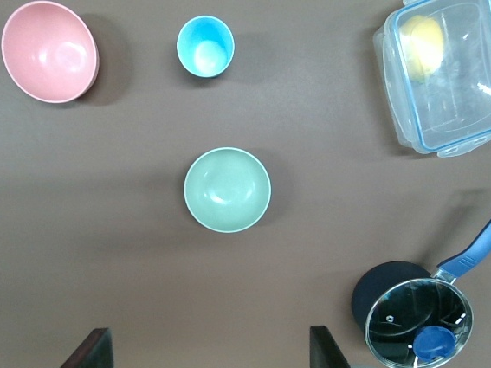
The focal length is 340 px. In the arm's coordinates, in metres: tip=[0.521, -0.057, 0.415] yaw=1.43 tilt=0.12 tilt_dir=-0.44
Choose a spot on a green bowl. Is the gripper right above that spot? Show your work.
Green bowl: pixel (227, 184)
Spot straight below the gripper: (234, 188)
Gap right in the image ≈ -0.011 m
Gap up in the image ≈ 0.008 m
Image right, in the arm's axes = (cos(yaw), sin(yaw)) = (cos(1.43), sin(1.43)) = (0.140, 0.990)
Image up, in the arm's axes = (-sin(yaw), cos(yaw)) = (-0.990, 0.140)
Move = gap right × image right + gap up × image up = -0.011 × (0.140, 0.990) + 0.008 × (-0.990, 0.140) = (-0.009, -0.010) m
New position = tip + move = (0.521, -0.057) + (-0.009, -0.010) = (0.512, -0.067) m
Distance to move = √((-0.009)² + (-0.010)²) = 0.013 m
Lined up (within 0.02 m)? 0.013 < 0.02, so yes
